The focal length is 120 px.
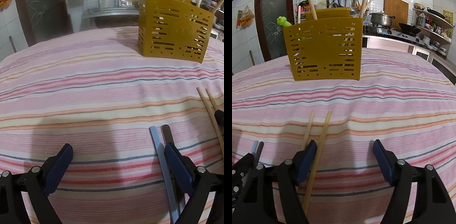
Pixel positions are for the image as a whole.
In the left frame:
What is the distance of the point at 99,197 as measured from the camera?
3.54 inches

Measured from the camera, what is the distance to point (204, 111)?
0.133 metres

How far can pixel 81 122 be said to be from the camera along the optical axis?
5.45 inches

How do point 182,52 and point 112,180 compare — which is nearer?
point 112,180

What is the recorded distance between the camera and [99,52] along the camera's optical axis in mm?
233

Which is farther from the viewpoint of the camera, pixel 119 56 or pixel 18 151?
pixel 119 56

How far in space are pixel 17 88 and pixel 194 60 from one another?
38.5cm

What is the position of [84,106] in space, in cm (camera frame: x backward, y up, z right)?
(-15.2, 0.7, -3.5)

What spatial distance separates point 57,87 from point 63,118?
0.066m

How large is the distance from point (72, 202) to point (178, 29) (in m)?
0.301

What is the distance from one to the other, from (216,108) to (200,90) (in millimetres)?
41

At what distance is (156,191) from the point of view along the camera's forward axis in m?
0.088

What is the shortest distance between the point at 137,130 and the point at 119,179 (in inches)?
2.20

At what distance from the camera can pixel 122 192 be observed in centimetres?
9.1

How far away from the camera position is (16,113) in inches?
5.99

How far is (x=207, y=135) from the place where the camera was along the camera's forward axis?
4.43 inches

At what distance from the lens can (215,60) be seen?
214mm

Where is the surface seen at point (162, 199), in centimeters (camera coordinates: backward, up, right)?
(-8.3, -8.1, 4.5)

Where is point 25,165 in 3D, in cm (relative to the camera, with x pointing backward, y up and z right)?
(-10.7, -6.3, -10.4)

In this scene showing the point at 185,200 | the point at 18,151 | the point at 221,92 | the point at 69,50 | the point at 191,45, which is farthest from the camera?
the point at 69,50

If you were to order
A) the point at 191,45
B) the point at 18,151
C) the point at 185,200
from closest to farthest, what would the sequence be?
1. the point at 185,200
2. the point at 18,151
3. the point at 191,45

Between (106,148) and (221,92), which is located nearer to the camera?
(106,148)

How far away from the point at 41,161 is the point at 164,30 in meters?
0.277
